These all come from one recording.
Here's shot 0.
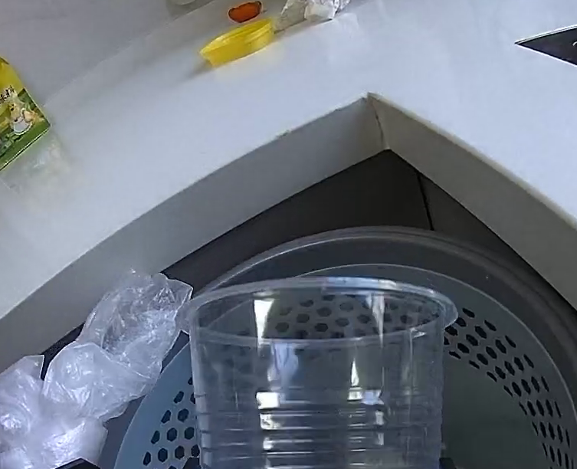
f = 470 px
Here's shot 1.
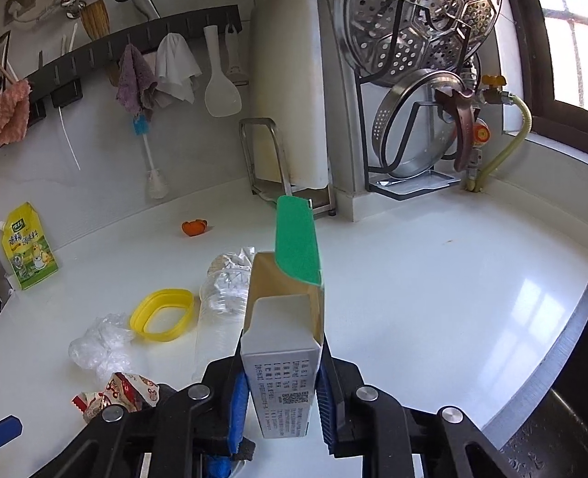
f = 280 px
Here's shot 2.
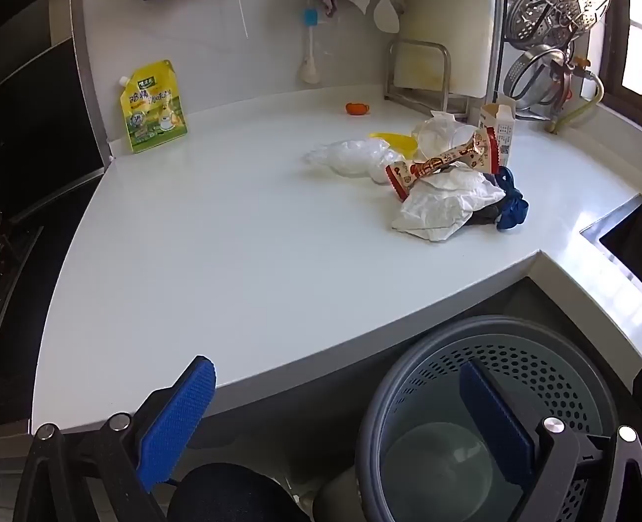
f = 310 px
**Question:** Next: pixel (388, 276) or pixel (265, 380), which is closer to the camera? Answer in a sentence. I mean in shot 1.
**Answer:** The closer one is pixel (265, 380).

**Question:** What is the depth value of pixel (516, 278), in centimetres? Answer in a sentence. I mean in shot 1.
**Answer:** That's 26.1cm.

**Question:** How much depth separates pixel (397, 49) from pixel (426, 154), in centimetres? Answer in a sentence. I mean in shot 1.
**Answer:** Pixel (426, 154) is 12.4cm farther back.

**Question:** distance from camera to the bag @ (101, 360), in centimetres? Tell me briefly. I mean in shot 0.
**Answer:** 16.9cm from the camera.

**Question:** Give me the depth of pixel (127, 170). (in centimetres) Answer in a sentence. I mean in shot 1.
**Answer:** Pixel (127, 170) sits about 49.9cm away.

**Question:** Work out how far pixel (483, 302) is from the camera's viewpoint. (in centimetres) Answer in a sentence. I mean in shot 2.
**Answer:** I'd estimate 27.0cm.

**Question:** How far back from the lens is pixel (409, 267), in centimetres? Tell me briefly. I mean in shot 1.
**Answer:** Roughly 31.2cm from the viewpoint.

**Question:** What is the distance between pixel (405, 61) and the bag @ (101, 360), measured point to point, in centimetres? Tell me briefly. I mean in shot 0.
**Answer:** Close to 22.6cm.

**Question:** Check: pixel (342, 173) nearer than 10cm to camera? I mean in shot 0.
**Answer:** No

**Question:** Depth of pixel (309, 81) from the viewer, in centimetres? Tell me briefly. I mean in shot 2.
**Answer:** Somewhere near 60.4cm.

